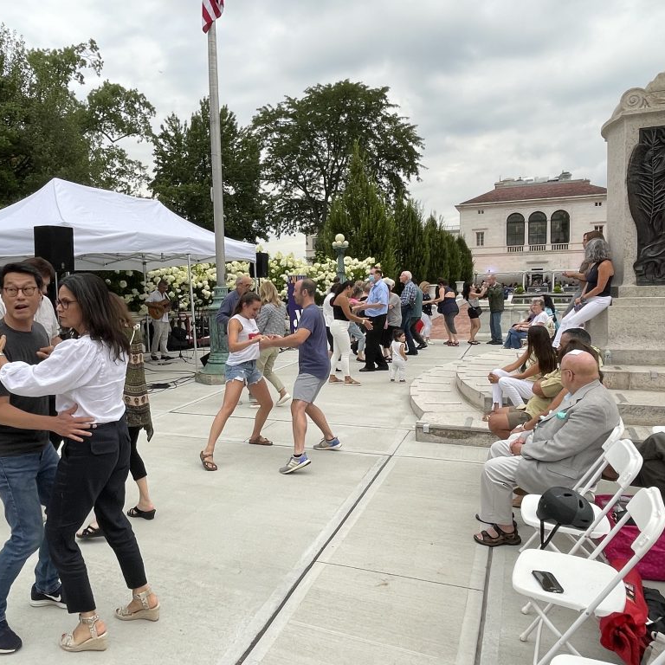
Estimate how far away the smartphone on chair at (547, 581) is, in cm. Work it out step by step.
Edges: (532, 571), (563, 592)
Actual size ≈ 15.7 cm
Apparent size = sqrt((563 - 532)^2 + (592 - 571)^2) = 37 px
Focal length ≈ 570 px
Depth = focal length * actual size / apparent size = 570 * 15.7 / 37 = 241.9 cm
